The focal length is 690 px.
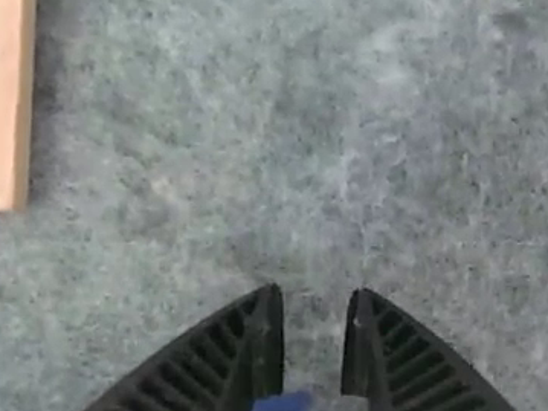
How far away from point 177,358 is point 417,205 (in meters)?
0.062

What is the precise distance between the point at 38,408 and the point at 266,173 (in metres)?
0.060

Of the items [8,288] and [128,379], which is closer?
[128,379]

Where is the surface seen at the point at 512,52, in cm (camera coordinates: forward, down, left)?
(14.6, -3.3, -5.2)

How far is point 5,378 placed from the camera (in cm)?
13.1

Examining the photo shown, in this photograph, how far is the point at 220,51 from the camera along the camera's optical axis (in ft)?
0.453

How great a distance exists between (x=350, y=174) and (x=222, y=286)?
34 millimetres

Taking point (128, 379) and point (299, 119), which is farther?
point (299, 119)

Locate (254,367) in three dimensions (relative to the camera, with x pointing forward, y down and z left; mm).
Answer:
(113, 26, 3)

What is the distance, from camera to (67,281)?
13.2 cm

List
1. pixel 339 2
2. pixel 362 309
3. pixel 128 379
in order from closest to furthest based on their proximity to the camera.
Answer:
pixel 128 379
pixel 362 309
pixel 339 2

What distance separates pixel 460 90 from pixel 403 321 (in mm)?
56

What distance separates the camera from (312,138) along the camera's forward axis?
13.9 cm

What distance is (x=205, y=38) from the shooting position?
13.8cm

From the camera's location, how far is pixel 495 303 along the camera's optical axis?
0.471 feet

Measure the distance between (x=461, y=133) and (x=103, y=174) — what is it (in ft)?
0.240

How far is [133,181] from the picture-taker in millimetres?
134

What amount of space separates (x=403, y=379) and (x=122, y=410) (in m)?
0.041

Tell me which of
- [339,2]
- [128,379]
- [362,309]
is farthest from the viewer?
[339,2]

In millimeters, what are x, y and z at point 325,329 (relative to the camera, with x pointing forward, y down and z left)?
(138, 25, -10)

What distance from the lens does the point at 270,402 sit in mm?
131

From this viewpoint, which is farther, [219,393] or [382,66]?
[382,66]

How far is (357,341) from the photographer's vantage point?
0.381 feet
